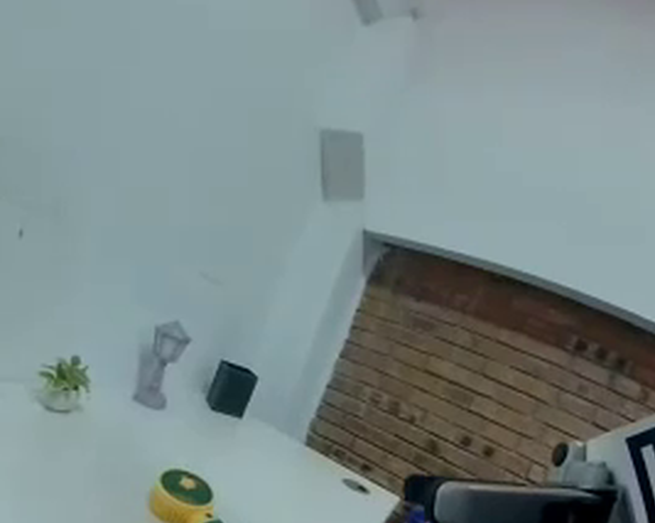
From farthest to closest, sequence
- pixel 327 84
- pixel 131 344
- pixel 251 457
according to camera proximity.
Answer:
pixel 327 84 > pixel 131 344 > pixel 251 457

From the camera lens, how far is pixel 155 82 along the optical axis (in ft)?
2.13

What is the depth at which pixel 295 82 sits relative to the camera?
1019 millimetres

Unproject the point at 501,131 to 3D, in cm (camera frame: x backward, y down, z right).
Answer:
(-118.4, -42.0, 54.1)

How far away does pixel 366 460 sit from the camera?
1114 mm

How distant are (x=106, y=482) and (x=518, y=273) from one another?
1.11 metres

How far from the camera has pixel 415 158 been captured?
1240 mm

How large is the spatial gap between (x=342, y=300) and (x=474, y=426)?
1.881 feet

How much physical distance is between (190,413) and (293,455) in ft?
0.82

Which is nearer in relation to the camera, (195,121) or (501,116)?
(195,121)

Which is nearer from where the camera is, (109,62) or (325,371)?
(109,62)

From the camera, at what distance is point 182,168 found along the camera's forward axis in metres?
0.75

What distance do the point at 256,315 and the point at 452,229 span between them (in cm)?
63.1

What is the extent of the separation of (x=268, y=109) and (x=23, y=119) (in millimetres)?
589

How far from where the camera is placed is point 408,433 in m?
1.11

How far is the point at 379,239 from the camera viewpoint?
1266 millimetres

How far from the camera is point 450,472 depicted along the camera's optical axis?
3.341 ft

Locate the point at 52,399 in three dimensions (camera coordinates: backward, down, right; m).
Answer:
(-0.435, 0.187, -0.414)

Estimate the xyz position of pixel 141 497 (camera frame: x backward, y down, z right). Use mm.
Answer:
(-345, 277, -222)

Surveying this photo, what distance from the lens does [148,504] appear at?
0.33 m

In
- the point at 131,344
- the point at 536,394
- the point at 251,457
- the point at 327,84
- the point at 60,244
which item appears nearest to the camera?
the point at 60,244

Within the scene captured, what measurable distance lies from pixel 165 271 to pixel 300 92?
2.055ft
